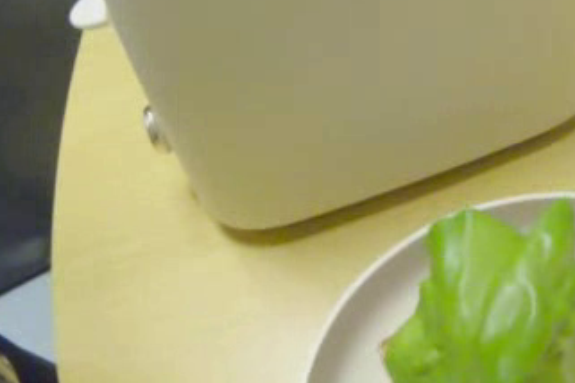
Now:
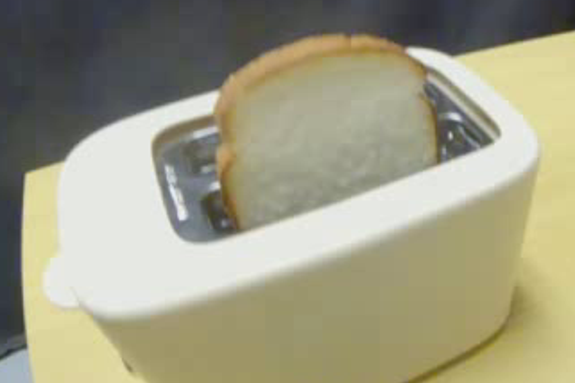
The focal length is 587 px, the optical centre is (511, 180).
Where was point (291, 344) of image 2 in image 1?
[326, 55]
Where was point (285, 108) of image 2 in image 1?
out of view
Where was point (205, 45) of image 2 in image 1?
out of view
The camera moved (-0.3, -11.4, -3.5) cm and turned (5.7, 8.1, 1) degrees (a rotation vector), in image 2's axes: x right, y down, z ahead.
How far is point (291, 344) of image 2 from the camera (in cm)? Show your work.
Match in image 1: (326, 55)
Lens distortion: too large to triangulate
Depth ≈ 23.6 cm
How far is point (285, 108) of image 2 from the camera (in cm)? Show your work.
Match in image 1: out of view, so can't triangulate
Depth ≈ 21.2 cm
